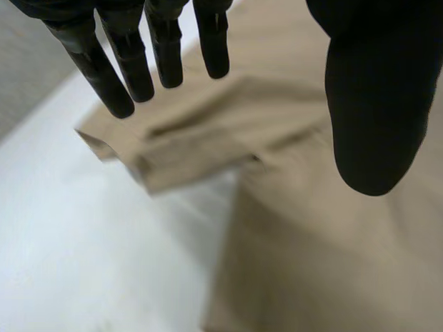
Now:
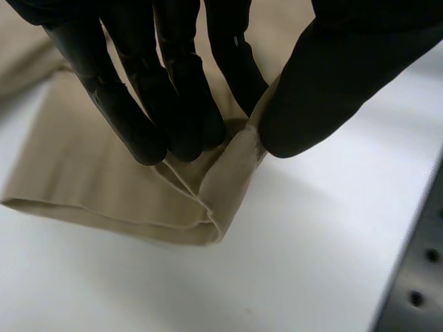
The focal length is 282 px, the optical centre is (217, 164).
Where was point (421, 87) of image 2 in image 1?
out of view
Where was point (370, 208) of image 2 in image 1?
out of view
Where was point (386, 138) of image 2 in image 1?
out of view
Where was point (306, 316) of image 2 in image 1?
out of view
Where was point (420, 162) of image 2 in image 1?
out of view
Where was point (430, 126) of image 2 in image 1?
out of view
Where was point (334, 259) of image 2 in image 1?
out of view
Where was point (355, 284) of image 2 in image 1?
out of view
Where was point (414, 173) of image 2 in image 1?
out of view
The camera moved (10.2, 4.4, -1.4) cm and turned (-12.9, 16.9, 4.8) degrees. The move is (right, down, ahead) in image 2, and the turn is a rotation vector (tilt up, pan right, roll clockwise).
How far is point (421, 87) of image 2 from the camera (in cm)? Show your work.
Same point in image 1: out of view, so can't triangulate
Depth ~ 24.4 cm
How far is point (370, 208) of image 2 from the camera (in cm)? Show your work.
Same point in image 1: out of view, so can't triangulate
Depth ~ 20.9 cm
